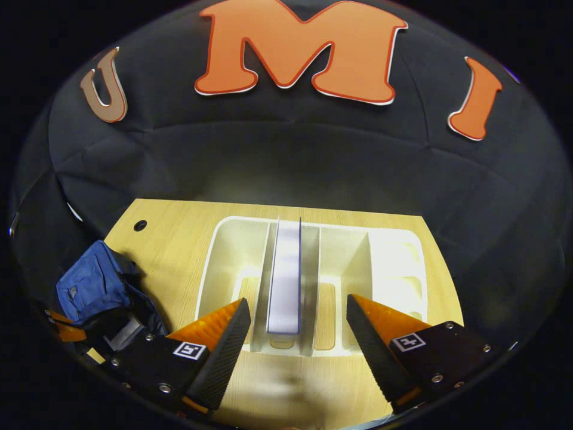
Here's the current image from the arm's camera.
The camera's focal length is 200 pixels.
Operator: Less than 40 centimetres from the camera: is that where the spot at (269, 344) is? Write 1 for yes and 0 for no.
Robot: 1
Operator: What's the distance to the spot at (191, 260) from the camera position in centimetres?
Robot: Approx. 42.7 centimetres
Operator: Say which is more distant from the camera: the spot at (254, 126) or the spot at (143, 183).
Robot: The spot at (143, 183)
